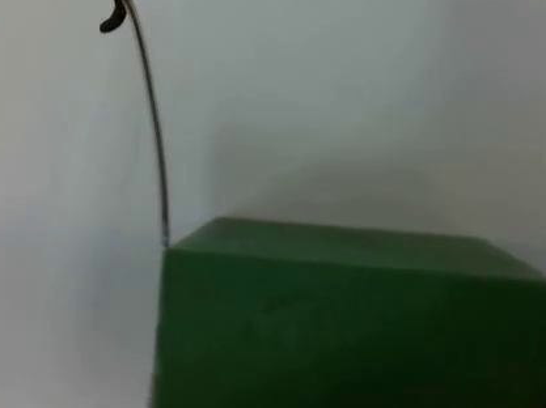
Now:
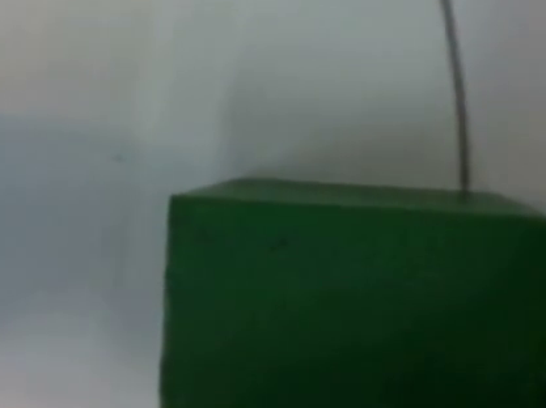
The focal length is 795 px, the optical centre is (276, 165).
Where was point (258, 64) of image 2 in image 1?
out of view
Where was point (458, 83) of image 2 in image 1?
[162, 125]
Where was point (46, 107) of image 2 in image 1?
out of view
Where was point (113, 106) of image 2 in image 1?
out of view
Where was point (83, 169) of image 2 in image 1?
out of view
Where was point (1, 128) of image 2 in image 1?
out of view
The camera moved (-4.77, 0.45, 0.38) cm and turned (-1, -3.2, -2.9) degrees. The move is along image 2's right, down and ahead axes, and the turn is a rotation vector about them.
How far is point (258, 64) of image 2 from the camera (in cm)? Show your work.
Match in image 1: out of view, so can't triangulate
Depth by eye: about 15.7 cm
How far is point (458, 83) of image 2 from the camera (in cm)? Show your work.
Match in image 1: (162, 125)
Lens distortion: small
Without the rotation = (162, 125) rotated by (1, 3.2, 2.9) degrees = (209, 107)
Disparity in x = 209 - 458 = -249 px
Pixels from centre = 209 - 276 = -67 px
Depth = (focal length * move right - pixels from centre * move ahead) / disparity = (795 * (-4.77) - (-67) * 0.38) / (-249) = (-3792.15 - (-25.46)) / (-249) = -3766.69 / (-249) = 15.1 cm
